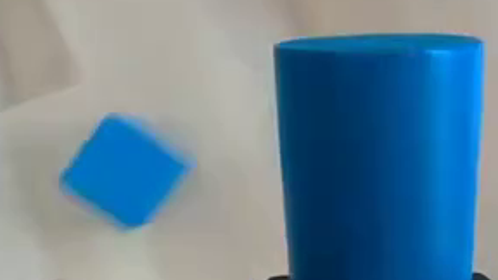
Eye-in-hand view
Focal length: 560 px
Question: If you stretched a string from the blue cylinder at (x=381, y=220) straight to the blue cube at (x=123, y=166), how long would it be?
Answer: 0.146m

Question: Is the blue cube at (x=123, y=166)'s width under 0.017m?
Answer: no

Question: Can you tell me whether the blue cylinder at (x=381, y=220) or the blue cube at (x=123, y=166) is closer to the camera?
Answer: the blue cylinder

